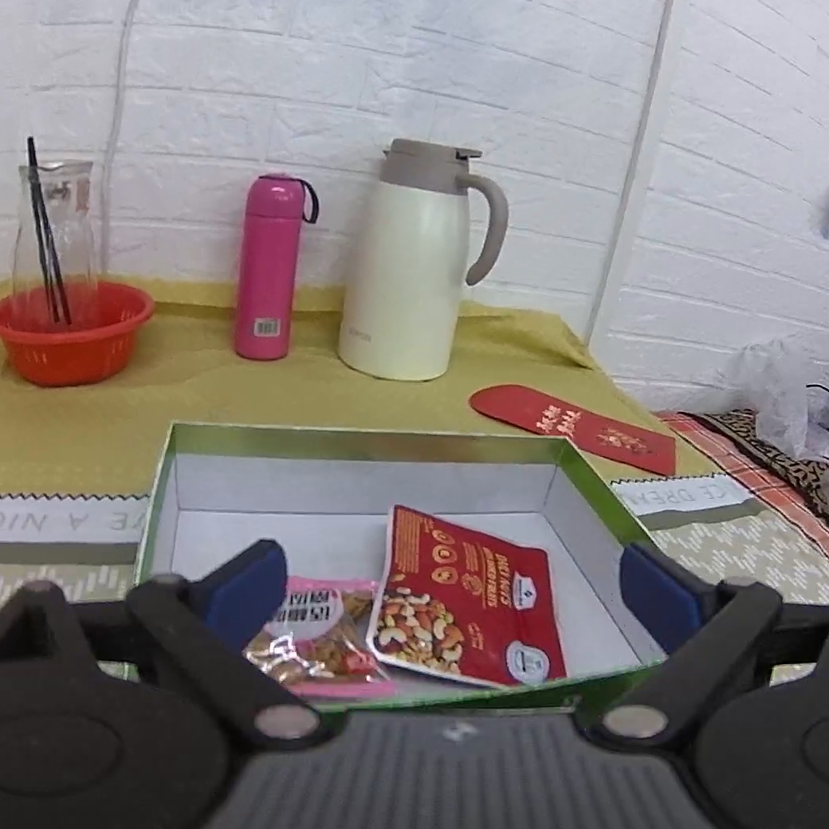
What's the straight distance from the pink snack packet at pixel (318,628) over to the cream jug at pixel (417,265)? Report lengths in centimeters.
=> 43.2 cm.
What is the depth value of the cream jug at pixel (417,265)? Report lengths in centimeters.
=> 61.3 cm.
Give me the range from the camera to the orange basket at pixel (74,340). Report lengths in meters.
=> 0.440 m.
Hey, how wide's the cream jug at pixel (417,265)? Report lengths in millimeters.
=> 146 mm.
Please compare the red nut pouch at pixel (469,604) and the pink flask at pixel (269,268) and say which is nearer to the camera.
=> The red nut pouch.
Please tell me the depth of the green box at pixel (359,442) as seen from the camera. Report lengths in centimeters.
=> 38.6 cm.
